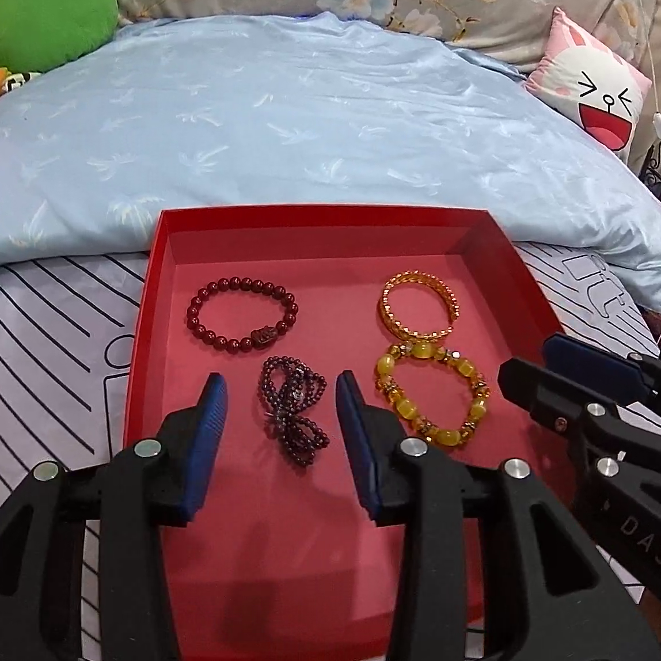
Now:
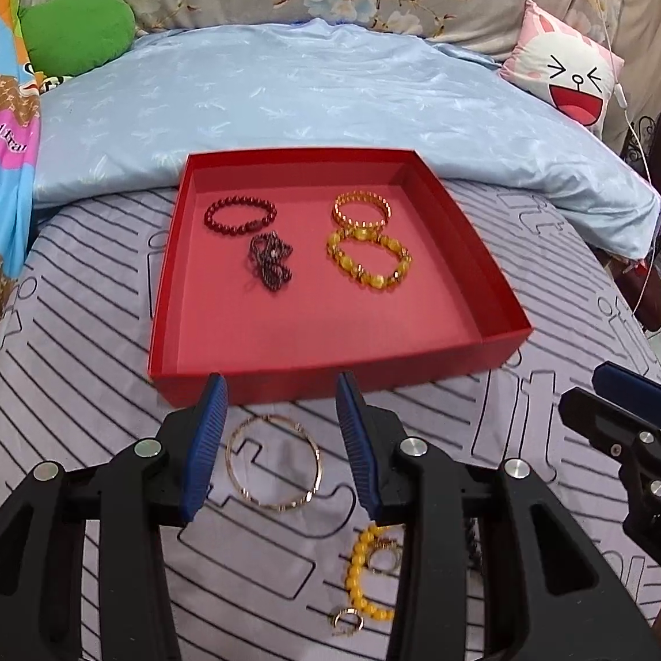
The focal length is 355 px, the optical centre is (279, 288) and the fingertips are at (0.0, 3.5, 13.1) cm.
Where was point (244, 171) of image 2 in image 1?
[247, 235]
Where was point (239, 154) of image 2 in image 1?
[240, 211]
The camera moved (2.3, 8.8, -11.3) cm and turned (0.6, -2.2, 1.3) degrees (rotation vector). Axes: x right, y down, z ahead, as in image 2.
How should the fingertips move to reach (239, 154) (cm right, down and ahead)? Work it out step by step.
Match in image 1: (240, 211)
Lens distortion: too large to triangulate
Depth ≈ 33.3 cm
Right of the camera ≈ -4.0 cm
Down from the camera ≈ -13.4 cm
From the fingertips = (right, down, depth) - fingertips = (-4.0, -13.4, 33.3) - (0.0, 3.5, 13.1) = (-4.0, -16.9, 20.2) cm
Between the fingers? no
